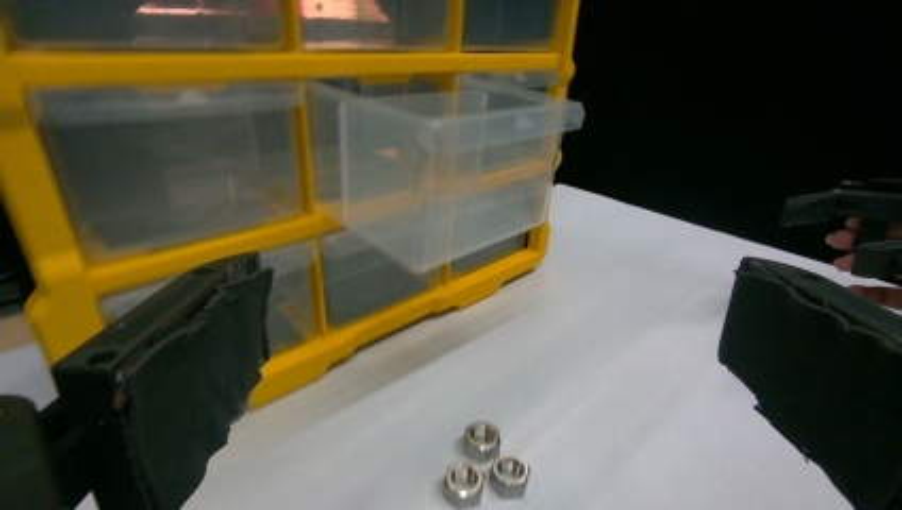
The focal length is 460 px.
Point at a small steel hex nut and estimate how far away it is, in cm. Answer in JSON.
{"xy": [479, 434], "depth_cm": 28.7}
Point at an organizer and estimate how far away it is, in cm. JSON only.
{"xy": [324, 132], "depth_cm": 26.0}
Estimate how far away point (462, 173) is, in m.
0.229
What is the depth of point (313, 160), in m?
0.278
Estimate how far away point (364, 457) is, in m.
0.275
